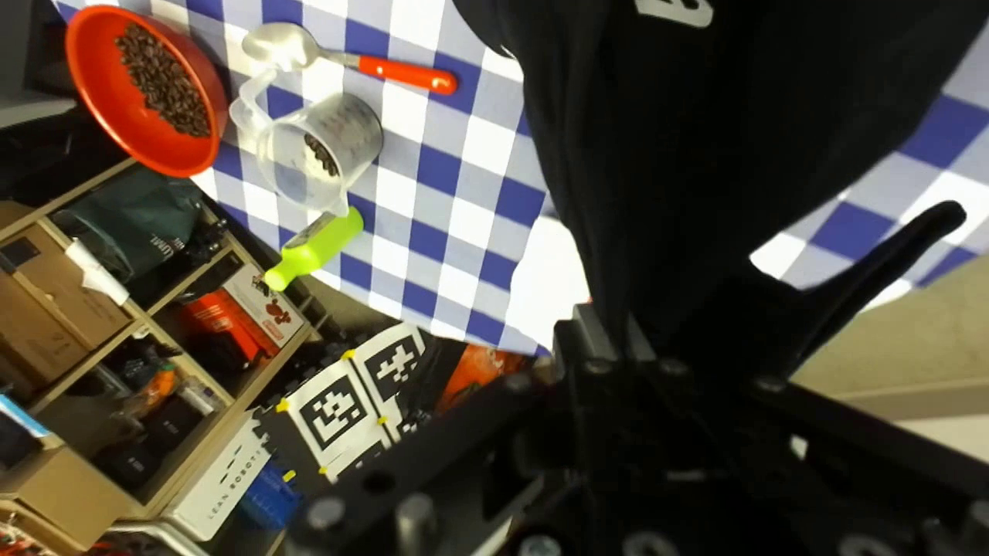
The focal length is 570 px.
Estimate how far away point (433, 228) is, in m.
0.56
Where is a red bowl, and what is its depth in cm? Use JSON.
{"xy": [100, 93], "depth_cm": 55.8}
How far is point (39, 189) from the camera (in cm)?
140.3
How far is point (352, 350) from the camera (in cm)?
168.0
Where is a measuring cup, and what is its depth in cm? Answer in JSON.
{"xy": [333, 131], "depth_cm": 45.4}
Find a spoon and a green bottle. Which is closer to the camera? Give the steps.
Spoon: pixel (406, 76), depth: about 46.0 cm
Green bottle: pixel (317, 244), depth: about 53.4 cm
Comparison: 46.0 < 53.4
Answer: spoon
